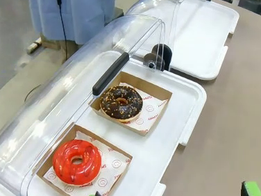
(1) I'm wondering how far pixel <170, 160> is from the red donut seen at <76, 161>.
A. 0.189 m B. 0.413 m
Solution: A. 0.189 m
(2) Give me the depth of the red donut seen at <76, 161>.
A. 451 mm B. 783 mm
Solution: A. 451 mm
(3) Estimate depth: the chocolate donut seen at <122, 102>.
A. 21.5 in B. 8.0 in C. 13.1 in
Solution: A. 21.5 in
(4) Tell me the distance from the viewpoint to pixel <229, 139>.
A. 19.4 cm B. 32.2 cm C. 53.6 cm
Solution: C. 53.6 cm
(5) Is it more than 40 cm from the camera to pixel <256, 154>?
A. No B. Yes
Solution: B. Yes
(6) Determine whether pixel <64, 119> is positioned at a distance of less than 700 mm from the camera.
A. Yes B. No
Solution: A. Yes
